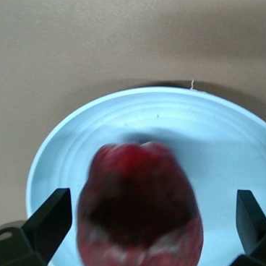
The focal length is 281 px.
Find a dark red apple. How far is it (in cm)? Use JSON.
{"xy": [139, 206], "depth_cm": 13.6}
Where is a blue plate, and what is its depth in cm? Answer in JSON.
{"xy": [241, 139], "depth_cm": 17.8}
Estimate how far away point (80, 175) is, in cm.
20.3
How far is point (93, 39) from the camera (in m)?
0.184
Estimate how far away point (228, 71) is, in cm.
18.0
